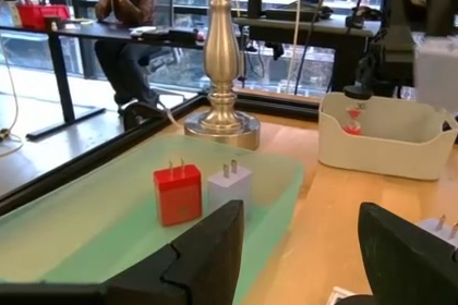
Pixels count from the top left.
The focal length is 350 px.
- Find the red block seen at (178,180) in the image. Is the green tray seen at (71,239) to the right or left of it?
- Left
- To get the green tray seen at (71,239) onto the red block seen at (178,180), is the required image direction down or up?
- Up
